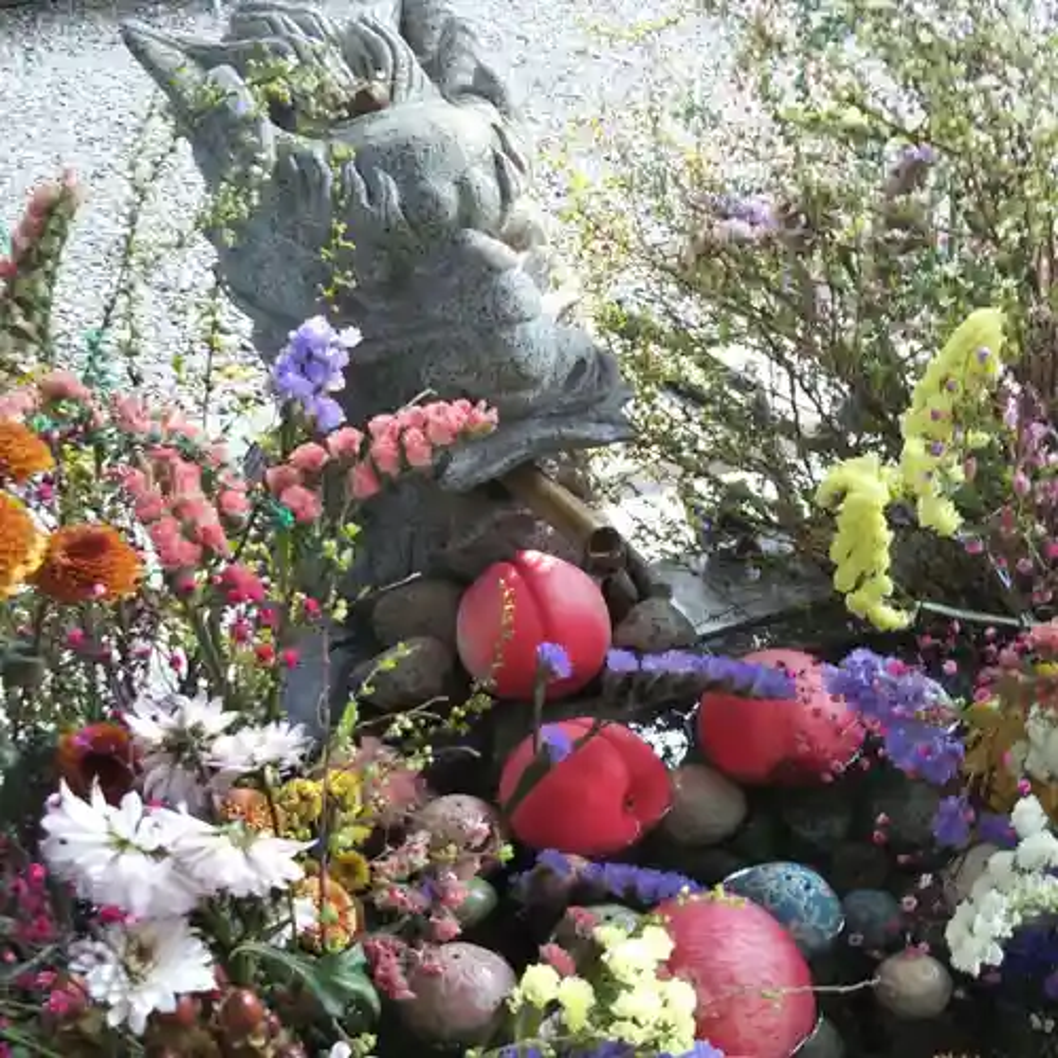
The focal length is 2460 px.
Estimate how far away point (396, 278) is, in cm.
117.9
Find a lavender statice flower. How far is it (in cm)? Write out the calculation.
Location: (707, 671)
Endpoints: (608, 657), (794, 684)
Apparent size = √((794 - 608)² + (684 - 657)²) = 188 px
Actual size ≈ 9.3 cm
Depth = focal length · actual size / apparent size = 2460 · 9.3 / 188 = 121.7 cm
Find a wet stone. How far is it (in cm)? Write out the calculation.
Location: (407, 673)
Endpoints: (354, 692), (453, 659)
Apparent size = √((453 - 354)² + (692 - 659)²) = 104 px
Actual size ≈ 5.4 cm
Depth = focal length · actual size / apparent size = 2460 · 5.4 / 104 = 127.7 cm
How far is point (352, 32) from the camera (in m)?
1.21
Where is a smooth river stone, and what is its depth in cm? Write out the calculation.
Location: (460, 995)
Endpoints: (413, 1031), (504, 959)
Apparent size = √((504 - 413)² + (1031 - 959)²) = 116 px
Actual size ≈ 5.0 cm
Depth = focal length · actual size / apparent size = 2460 · 5.0 / 116 = 106.0 cm
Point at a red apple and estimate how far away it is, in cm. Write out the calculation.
Location: (589, 792)
Endpoints: (502, 805), (667, 775)
Apparent size = √((667 - 502)² + (805 - 775)²) = 168 px
Actual size ≈ 8.1 cm
Depth = focal length · actual size / apparent size = 2460 · 8.1 / 168 = 118.6 cm
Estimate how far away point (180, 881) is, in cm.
86.2
